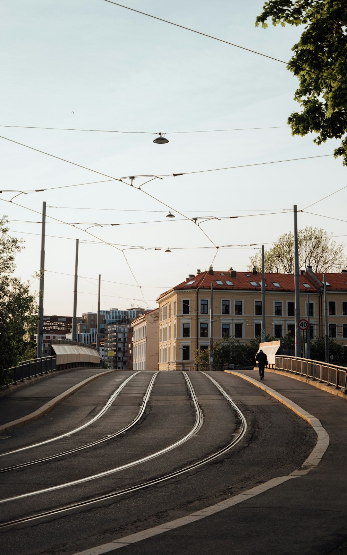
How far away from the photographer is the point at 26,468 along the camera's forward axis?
1073 centimetres

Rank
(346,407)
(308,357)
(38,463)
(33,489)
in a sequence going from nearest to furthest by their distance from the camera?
(33,489), (38,463), (346,407), (308,357)

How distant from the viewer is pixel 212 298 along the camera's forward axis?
68125 mm

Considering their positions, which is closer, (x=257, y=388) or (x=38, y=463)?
(x=38, y=463)

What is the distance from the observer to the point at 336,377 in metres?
23.3

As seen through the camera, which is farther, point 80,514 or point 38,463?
point 38,463

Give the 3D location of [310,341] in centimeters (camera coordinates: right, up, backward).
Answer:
(1548, -718, -7062)

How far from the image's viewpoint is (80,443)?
1369cm

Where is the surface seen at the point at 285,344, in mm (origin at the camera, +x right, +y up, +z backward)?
(11528, -6902, -64688)

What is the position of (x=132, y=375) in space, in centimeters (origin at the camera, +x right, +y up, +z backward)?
(-233, -557, -3572)

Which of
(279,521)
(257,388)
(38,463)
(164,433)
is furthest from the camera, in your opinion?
(257,388)

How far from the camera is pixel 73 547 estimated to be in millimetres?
6074

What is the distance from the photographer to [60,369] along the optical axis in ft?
121

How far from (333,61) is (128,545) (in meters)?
12.9

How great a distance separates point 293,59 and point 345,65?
1794 mm

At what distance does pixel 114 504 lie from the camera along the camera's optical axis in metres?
7.95

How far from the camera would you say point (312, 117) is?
15.8 meters

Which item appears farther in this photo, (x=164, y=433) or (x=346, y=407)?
(x=346, y=407)

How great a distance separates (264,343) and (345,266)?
3144 cm

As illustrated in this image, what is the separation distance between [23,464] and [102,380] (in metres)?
20.3

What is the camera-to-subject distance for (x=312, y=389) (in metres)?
24.3

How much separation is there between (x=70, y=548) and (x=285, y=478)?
4425 millimetres

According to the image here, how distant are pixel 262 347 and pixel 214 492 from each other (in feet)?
115
